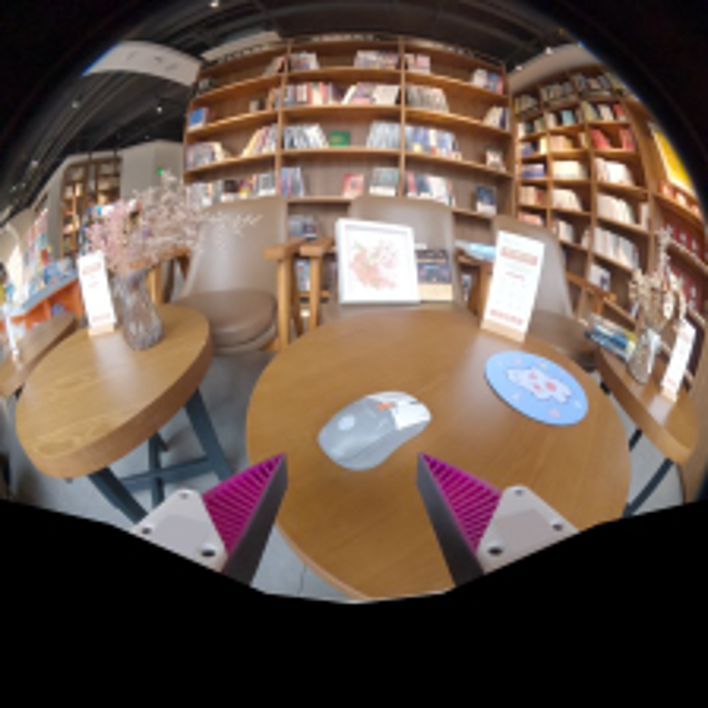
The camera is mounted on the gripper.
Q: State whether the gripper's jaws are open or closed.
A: The gripper's jaws are open.
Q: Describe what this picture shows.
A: A gripper with magenta ridged pads reaches toward a wooden table holding a computer mouse, a blue mat, a framed picture and a white sign, with chairs and tall bookshelves behind.
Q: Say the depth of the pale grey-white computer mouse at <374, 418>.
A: The distance between the camera and the pale grey-white computer mouse at <374, 418> comes out to 26.6 cm.
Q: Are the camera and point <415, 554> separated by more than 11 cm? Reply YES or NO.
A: YES.
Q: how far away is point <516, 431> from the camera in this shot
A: The distance from the camera to point <516, 431> is 29.4 cm.
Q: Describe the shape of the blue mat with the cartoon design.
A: The blue mat is round.
